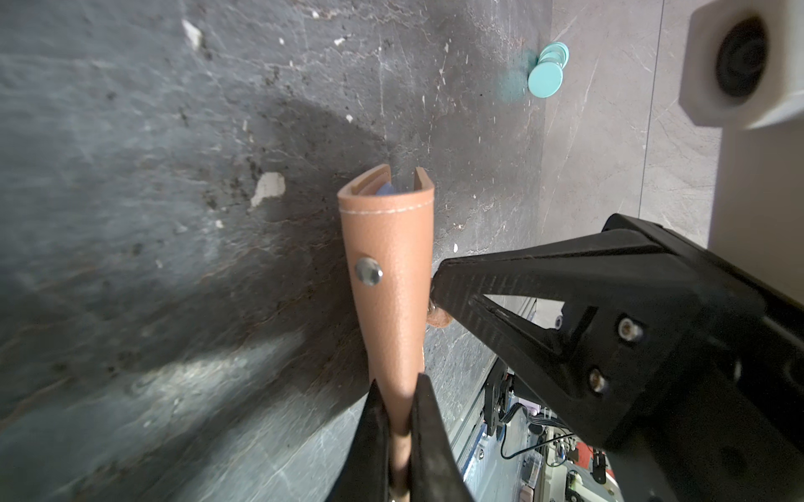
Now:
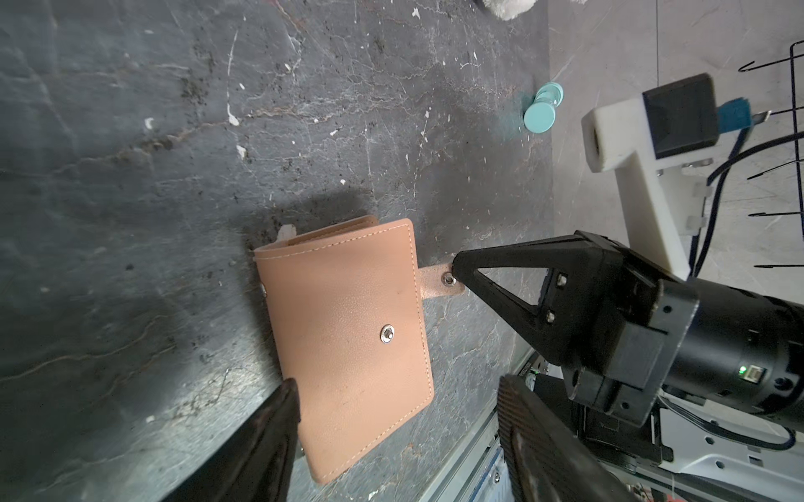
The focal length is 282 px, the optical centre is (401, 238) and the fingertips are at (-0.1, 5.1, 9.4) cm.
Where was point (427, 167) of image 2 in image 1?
[443, 117]
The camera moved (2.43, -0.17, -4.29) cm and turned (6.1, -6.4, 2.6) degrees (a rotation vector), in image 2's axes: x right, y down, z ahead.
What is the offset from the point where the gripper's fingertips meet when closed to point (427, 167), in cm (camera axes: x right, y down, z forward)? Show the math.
Same point in image 1: (443, 117)
Lens distortion: small
Without the rotation = (443, 117) rotated by (-6.1, 6.4, -2.6) degrees = (469, 147)
Disparity in x = 469 − 427 = 42 px
Pixels from centre = 469 − 401 = 68 px
Depth = (focal length × move right − pixels from centre × move ahead) / disparity = (282 × 2.43 − 68 × (-4.29)) / 42 = (685.26 − (-291.72)) / 42 = 976.98 / 42 = 23.3 cm
Right of the camera ≈ 2.2 cm
Down from the camera ≈ -5.5 cm
From the fingertips = (right, down, depth) − fingertips = (2.2, -5.5, 23.3) − (-0.1, 5.1, 9.4) = (2.3, -10.6, 13.9) cm
If I closed now, would that point be between the fingertips? no
